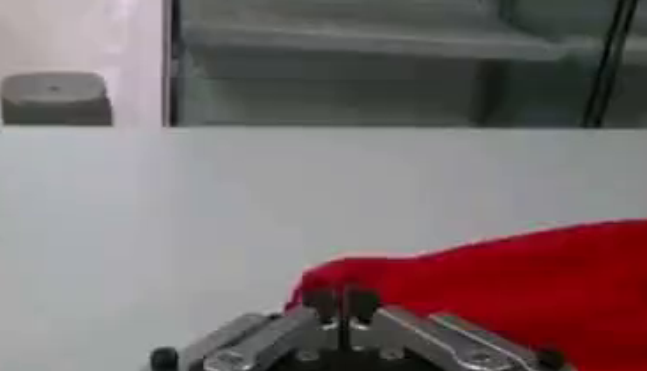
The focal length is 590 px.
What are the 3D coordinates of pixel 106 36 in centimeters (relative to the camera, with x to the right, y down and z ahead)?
(-62.4, -43.0, 163.4)

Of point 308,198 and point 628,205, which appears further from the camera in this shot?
point 628,205

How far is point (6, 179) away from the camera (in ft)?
1.279

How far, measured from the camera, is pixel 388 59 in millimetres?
1635

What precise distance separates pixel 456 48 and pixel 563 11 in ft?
1.085

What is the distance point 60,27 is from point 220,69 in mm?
494

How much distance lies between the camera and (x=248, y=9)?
1.309 metres

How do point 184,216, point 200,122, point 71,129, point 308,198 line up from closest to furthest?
point 184,216
point 308,198
point 71,129
point 200,122

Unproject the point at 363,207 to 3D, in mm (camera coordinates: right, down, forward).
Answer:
(27, 15, 412)

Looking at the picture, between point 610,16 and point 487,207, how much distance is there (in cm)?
107.4

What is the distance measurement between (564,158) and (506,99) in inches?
47.41

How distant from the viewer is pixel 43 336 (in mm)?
265

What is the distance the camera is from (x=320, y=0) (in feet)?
4.918

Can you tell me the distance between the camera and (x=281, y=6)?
138.4cm

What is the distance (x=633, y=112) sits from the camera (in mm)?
1417

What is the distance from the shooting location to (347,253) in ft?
1.177

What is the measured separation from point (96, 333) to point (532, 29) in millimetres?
1510

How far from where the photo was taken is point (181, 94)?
111.4cm

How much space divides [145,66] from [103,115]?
0.318 metres

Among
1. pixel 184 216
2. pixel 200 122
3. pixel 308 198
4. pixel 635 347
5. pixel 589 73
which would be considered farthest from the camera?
pixel 200 122

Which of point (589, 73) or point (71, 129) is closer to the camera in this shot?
point (71, 129)

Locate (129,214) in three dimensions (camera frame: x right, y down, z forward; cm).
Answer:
(-12.4, 1.8, 37.0)

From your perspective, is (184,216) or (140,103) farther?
(140,103)
